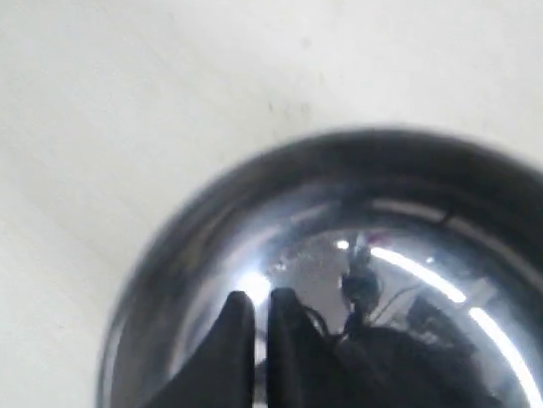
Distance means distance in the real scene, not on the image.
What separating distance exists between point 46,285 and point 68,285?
0.039ft

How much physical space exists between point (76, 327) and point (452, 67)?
20.4 cm

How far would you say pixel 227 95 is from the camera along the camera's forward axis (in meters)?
0.227

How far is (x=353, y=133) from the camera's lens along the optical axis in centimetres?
21.0

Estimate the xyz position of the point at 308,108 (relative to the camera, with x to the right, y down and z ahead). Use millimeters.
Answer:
(16, -42, 218)

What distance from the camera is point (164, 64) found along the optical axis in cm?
23.6

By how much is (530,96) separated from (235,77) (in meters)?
0.124

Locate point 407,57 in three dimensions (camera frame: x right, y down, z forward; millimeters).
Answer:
(58, -62, 210)

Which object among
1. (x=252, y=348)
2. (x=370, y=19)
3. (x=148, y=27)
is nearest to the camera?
(x=252, y=348)

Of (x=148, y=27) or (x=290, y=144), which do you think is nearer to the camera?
(x=290, y=144)

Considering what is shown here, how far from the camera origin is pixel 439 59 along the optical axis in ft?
0.678

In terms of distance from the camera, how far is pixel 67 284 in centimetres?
23.5

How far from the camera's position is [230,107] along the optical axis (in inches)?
8.90

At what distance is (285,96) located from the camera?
0.724ft

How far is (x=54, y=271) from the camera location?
0.780ft

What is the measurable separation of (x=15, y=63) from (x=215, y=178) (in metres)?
0.130

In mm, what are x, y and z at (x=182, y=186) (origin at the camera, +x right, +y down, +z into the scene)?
(-41, -8, 227)

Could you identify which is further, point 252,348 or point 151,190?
point 151,190

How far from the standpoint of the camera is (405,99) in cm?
20.8

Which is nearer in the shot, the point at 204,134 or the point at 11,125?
the point at 204,134

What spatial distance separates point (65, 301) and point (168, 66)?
123mm

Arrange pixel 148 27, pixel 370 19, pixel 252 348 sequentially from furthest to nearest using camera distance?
1. pixel 148 27
2. pixel 370 19
3. pixel 252 348

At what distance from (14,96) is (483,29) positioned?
0.228 m
